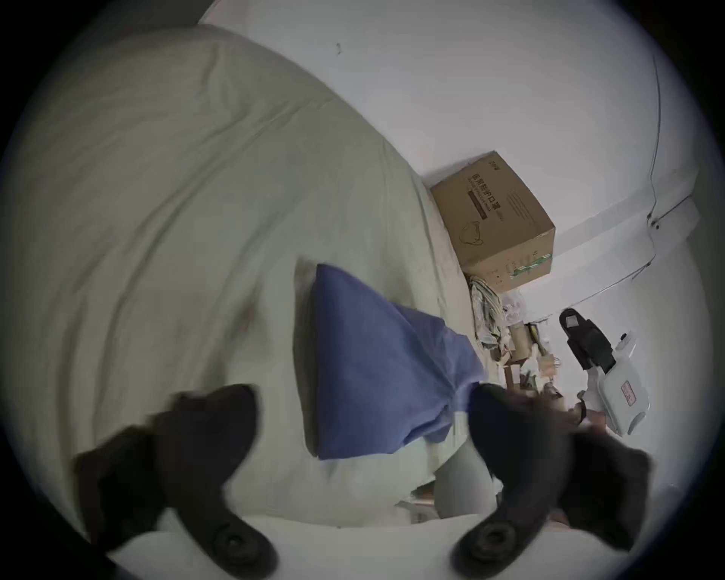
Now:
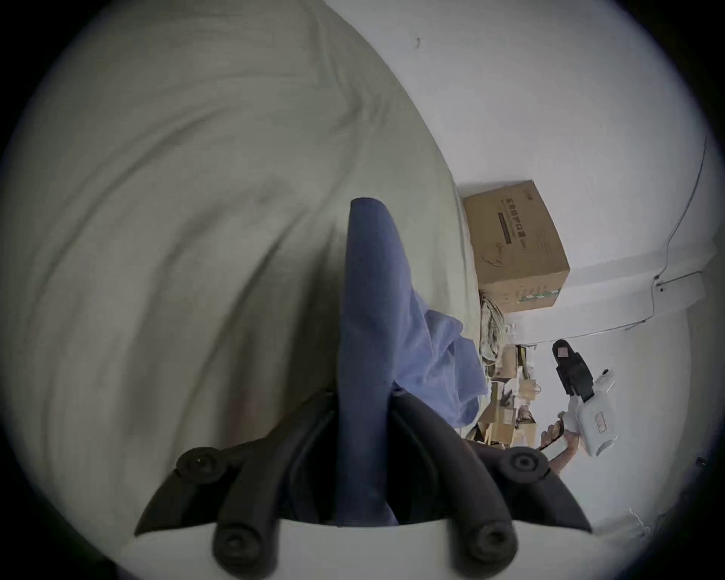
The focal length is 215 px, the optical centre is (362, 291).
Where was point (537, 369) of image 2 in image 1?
[552, 342]
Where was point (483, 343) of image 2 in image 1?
[479, 328]
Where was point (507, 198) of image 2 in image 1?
[473, 174]
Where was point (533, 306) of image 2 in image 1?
[529, 278]
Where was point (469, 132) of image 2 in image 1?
[416, 118]
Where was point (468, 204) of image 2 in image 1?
[436, 192]
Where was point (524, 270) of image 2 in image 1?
[507, 241]
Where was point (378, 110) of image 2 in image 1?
[282, 111]
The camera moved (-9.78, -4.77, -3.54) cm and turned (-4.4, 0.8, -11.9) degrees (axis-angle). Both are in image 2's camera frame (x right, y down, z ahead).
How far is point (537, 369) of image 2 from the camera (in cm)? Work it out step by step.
In image 1: (552, 342)
Lens distortion: too large to triangulate
Estimated depth: about 239.9 cm
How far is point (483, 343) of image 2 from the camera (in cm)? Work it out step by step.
In image 1: (479, 328)
Lens distortion: too large to triangulate
Estimated depth: about 76.2 cm
